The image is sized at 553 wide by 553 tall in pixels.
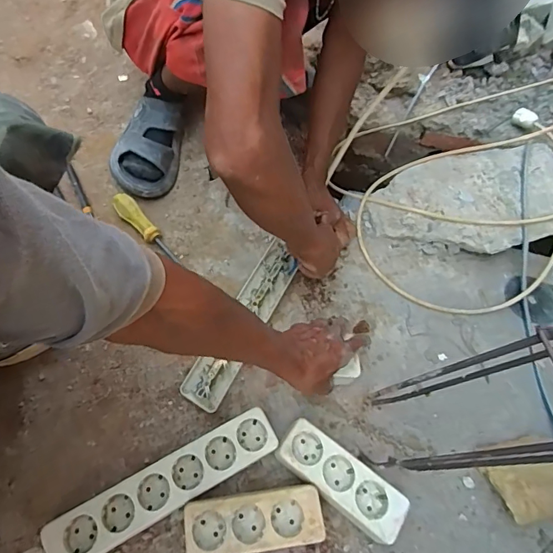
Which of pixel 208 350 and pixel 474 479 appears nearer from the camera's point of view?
pixel 208 350

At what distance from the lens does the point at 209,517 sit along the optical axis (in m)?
0.537

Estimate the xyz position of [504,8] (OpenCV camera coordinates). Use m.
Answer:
(0.230, -0.274, 0.442)

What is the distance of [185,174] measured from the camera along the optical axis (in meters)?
0.764

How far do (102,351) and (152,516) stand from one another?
0.219 meters

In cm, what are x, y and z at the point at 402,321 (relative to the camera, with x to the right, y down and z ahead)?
(18.9, 6.5, 70.3)

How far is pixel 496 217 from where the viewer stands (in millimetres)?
759

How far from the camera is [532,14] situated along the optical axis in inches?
37.94

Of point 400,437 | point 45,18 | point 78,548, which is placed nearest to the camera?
point 78,548

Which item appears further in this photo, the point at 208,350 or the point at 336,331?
the point at 336,331

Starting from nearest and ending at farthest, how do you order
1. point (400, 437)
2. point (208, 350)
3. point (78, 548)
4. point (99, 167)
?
point (208, 350)
point (78, 548)
point (400, 437)
point (99, 167)

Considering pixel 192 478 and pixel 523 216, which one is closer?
pixel 192 478

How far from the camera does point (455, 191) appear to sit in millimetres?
781

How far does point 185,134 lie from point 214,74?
45.6cm

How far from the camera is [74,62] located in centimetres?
87.2

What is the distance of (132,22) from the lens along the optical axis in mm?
627

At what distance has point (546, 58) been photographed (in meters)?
1.012

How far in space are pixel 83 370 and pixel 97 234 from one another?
16.36 inches

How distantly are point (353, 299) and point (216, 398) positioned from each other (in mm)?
261

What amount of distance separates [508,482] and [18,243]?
0.618 meters

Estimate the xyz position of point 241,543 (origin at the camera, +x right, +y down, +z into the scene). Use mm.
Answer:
(-42, 291, 514)

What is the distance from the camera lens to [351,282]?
721 millimetres

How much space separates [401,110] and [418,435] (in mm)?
712
